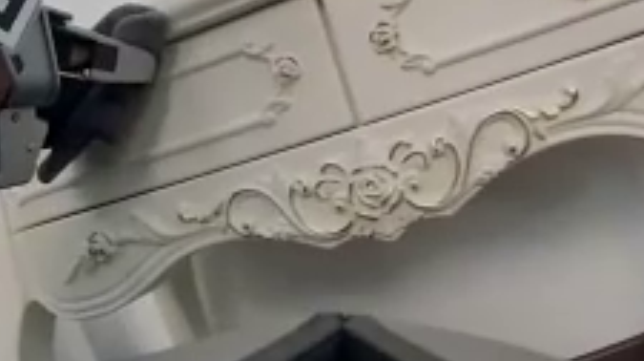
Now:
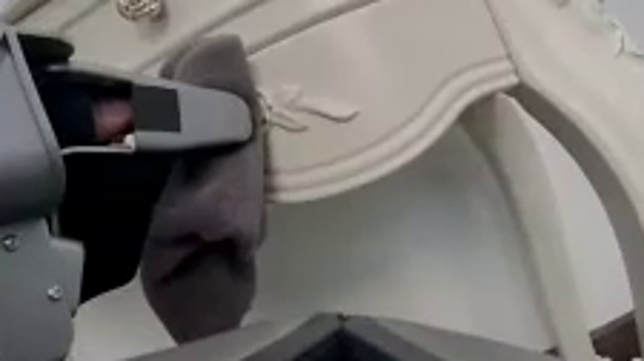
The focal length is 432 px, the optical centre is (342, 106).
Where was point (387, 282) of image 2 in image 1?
[557, 246]
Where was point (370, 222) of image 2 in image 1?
[554, 189]
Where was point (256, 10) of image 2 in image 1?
out of view
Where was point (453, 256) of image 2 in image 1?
[622, 224]
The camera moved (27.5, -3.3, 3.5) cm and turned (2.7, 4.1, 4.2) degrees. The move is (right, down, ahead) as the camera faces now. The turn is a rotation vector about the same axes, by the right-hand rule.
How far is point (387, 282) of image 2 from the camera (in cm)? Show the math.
In image 1: (557, 246)
Lens distortion: too large to triangulate
Estimated depth ≈ 65.7 cm
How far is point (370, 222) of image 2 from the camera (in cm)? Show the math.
In image 1: (554, 189)
Lens distortion: too large to triangulate
Estimated depth ≈ 66.8 cm
